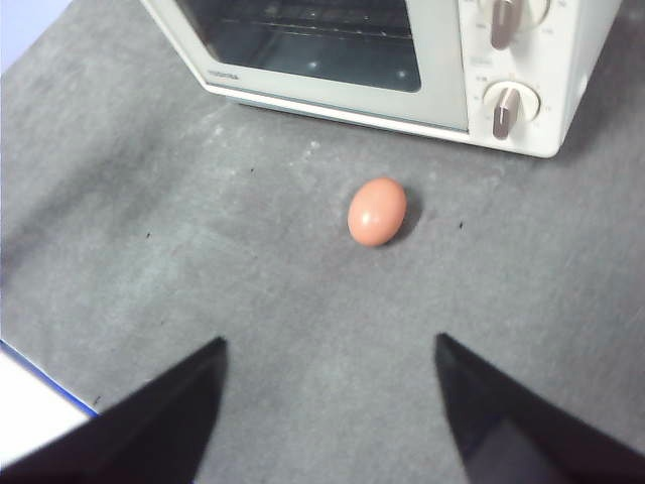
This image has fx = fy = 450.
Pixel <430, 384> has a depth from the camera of 12.1 inches.
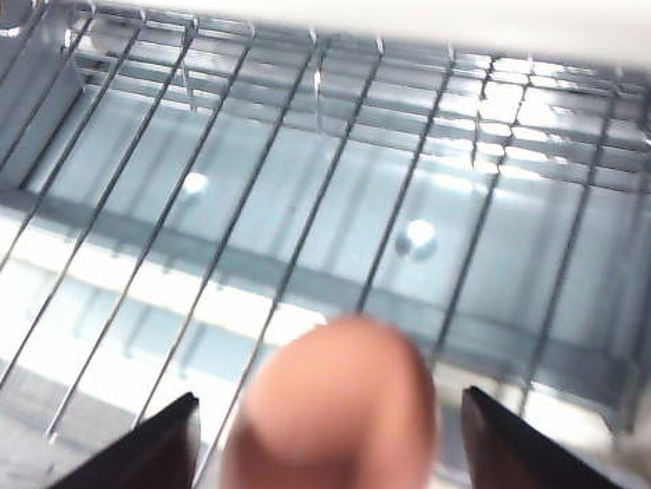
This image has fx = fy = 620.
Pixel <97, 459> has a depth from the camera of 3.7 inches.
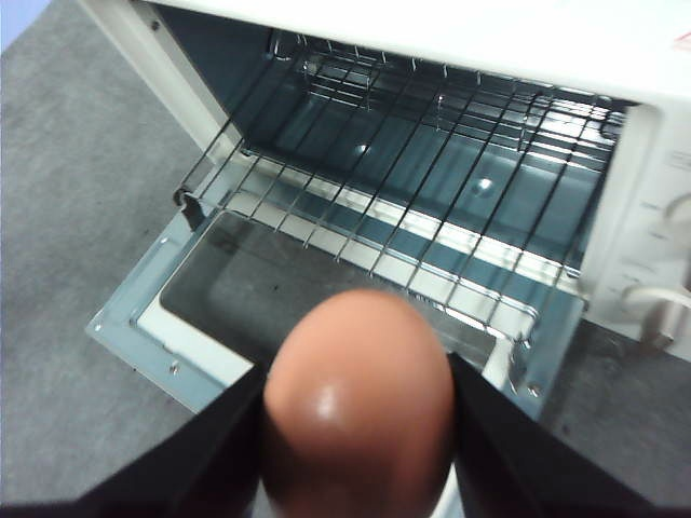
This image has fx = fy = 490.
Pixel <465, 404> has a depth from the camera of 3.8 inches.
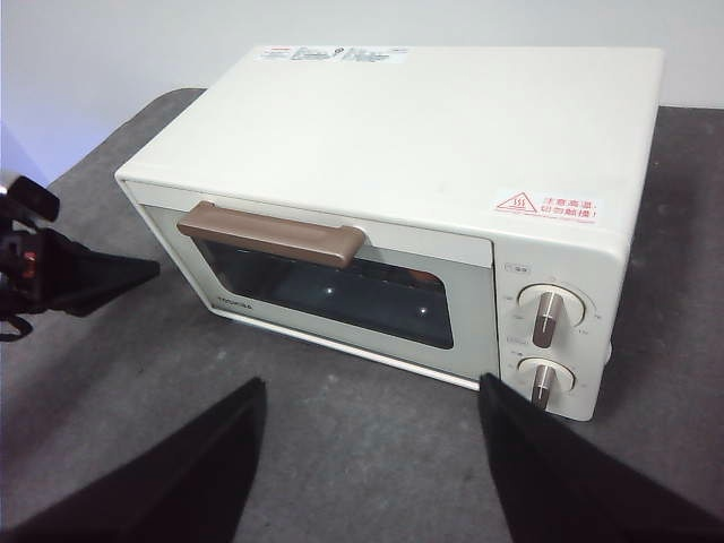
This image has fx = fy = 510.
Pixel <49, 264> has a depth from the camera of 17.5 inches.
